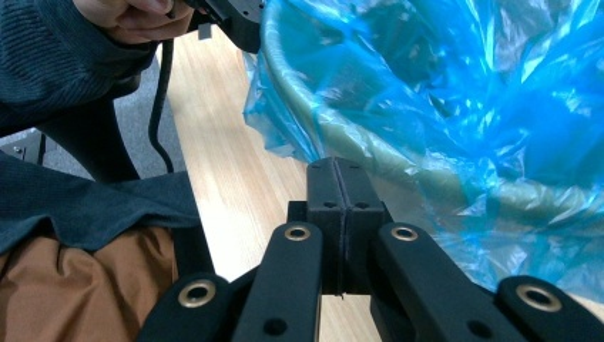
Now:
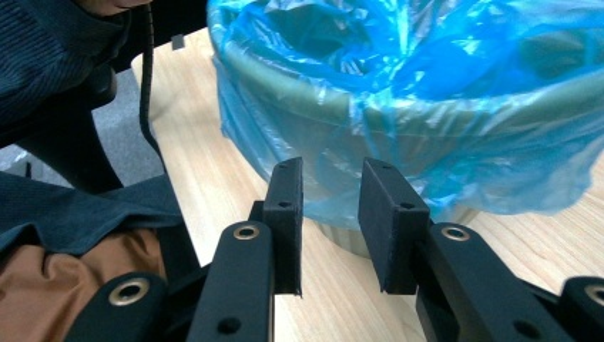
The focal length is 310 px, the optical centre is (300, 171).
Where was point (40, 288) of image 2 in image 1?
[53, 285]
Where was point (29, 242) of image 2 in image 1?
[44, 235]
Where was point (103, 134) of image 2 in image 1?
[118, 112]
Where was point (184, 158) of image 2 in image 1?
[205, 159]
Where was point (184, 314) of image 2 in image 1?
on the gripper
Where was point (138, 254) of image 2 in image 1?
[152, 255]
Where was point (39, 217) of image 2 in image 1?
[53, 207]
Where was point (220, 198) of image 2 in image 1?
[240, 207]
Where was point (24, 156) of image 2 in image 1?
hidden
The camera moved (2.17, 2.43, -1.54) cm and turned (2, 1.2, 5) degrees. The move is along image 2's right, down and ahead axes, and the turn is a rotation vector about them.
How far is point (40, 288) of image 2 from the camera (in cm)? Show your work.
Same point in image 1: (53, 285)
Lens distortion: small
Without the rotation = (53, 285) rotated by (-2, -1.2, -5) degrees = (50, 322)
Disparity in y = 322 - 288 = 34 px
Pixels from centre = 322 - 171 = 151 px
Depth = (focal length * move down - pixels from centre * move ahead) / disparity = (310 * 2.43 - 151 * (-1.54)) / 34 = (753.3 - (-232.54)) / 34 = 985.84 / 34 = 29.0 cm
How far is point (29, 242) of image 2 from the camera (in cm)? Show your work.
Same point in image 1: (44, 235)
Lens distortion: small
Without the rotation = (44, 235) rotated by (-2, -1.2, -5) degrees = (38, 271)
Disparity in y = 271 - 242 = 29 px
Pixels from centre = 271 - 171 = 100 px
Depth = (focal length * move down - pixels from centre * move ahead) / disparity = (310 * 2.43 - 100 * (-1.54)) / 29 = (753.3 - (-154)) / 29 = 907.3 / 29 = 31.3 cm
